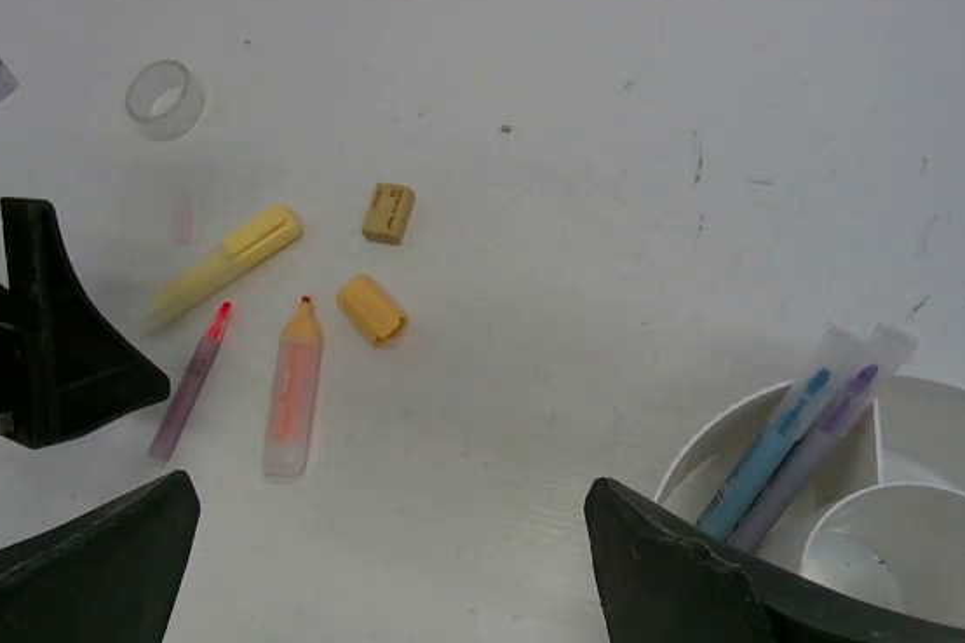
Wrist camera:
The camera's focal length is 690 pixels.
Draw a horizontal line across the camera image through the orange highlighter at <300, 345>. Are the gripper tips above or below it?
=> below
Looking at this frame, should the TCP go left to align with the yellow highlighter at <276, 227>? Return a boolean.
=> true
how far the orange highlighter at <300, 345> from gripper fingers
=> roughly 24.5 cm
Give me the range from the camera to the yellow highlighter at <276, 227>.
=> roughly 40.4 cm
